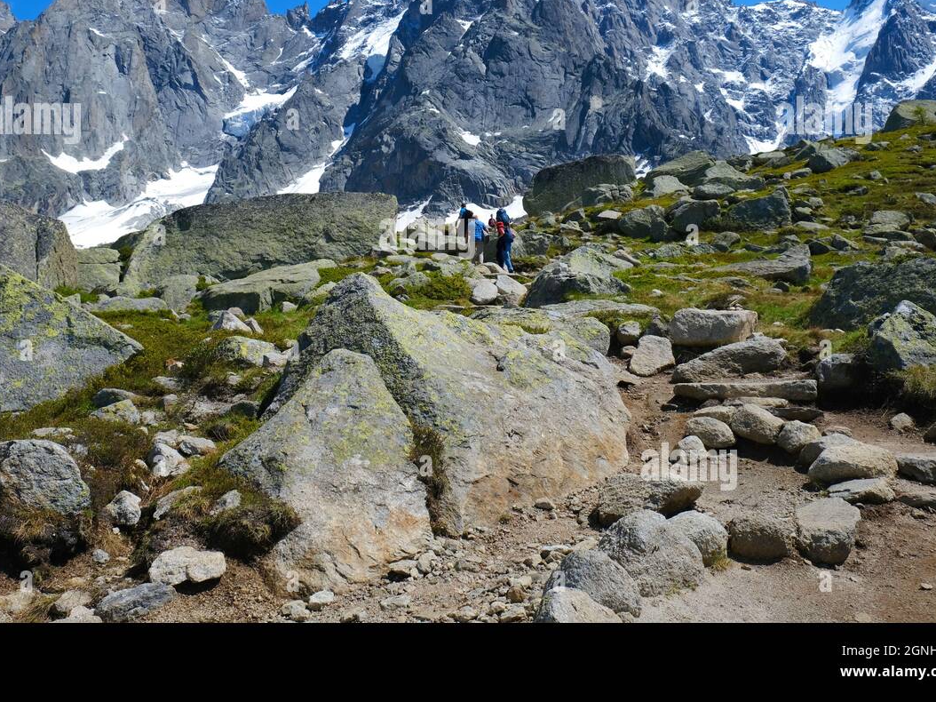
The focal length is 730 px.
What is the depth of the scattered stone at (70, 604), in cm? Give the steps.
Edge pixels: (49, 614), (88, 592)
Actual span ≈ 42.1 cm
Span in pixels = √((88 − 49)² + (614 − 592)²) = 45 px
Distance = focal length × actual span ÷ span in pixels = 730 × 42.1 ÷ 45 = 683.0 cm
